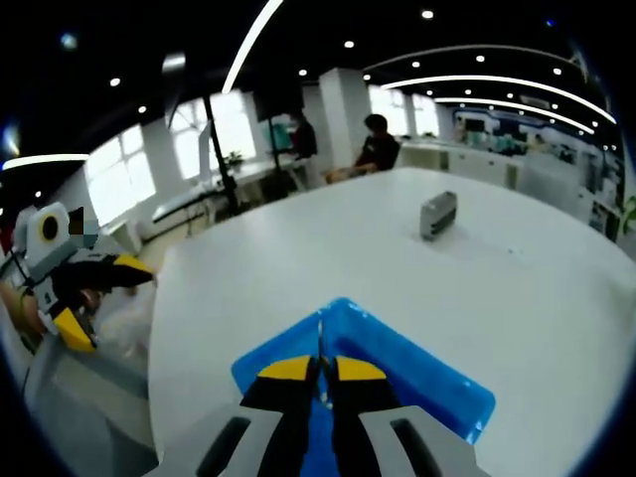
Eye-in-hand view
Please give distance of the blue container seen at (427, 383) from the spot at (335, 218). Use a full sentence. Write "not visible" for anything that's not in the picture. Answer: A string stretched from the blue container seen at (427, 383) to the spot at (335, 218) would measure 0.425 meters.
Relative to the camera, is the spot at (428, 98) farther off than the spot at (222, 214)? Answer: yes
